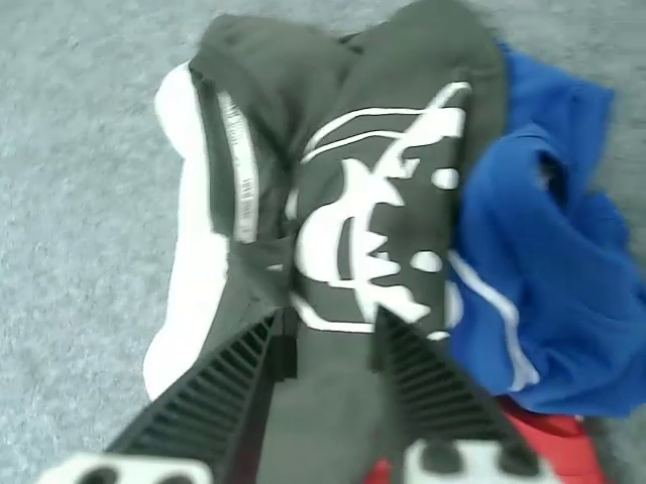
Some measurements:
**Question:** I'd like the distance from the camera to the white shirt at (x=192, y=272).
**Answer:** 245 millimetres

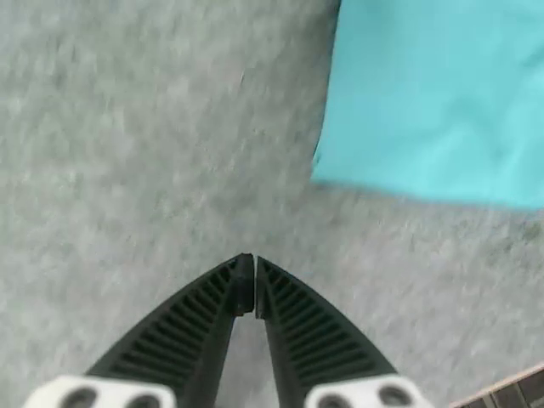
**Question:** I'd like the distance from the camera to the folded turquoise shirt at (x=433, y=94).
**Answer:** 231 millimetres

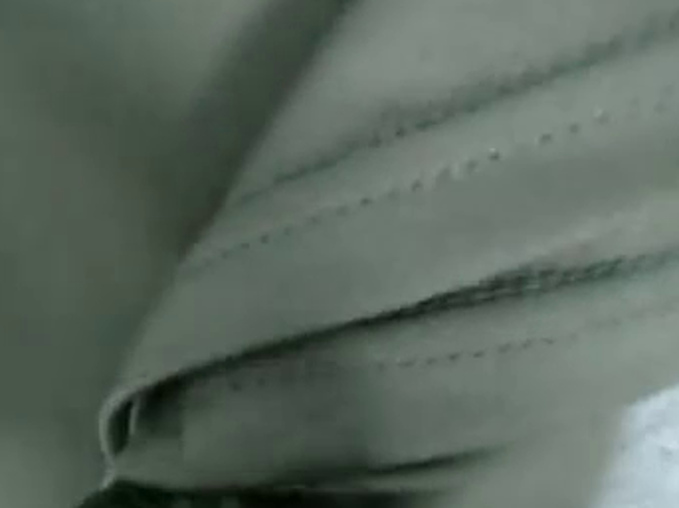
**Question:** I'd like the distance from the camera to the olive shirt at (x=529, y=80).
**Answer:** 103 millimetres

